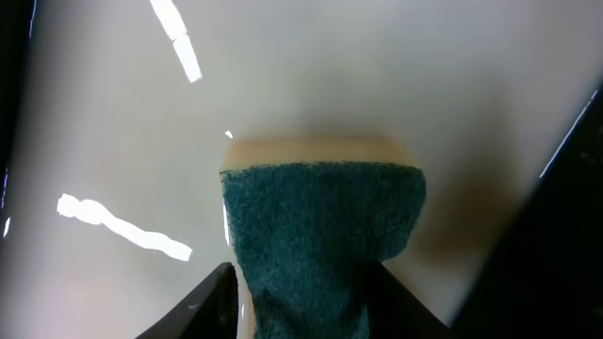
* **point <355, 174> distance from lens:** 3.1 inches
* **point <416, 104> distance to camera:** 3.9 inches
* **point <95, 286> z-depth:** 4.4 inches
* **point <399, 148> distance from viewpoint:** 4.1 inches
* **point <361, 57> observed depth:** 3.7 inches
